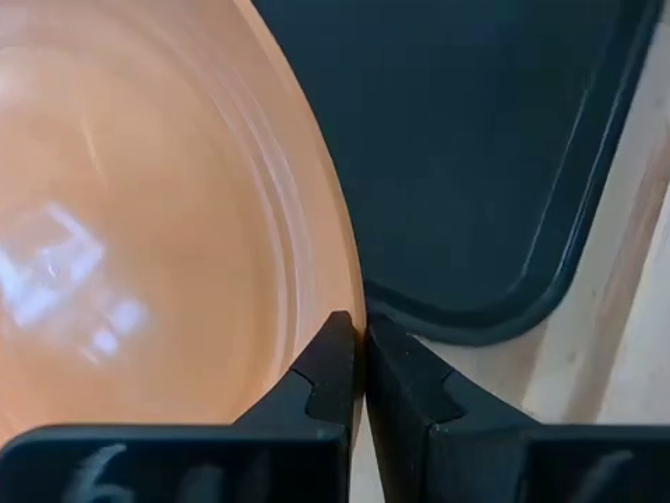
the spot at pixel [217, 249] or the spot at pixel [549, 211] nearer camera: spot at pixel [217, 249]
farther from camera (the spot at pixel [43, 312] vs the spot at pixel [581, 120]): spot at pixel [581, 120]
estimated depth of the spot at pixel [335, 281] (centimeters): 11
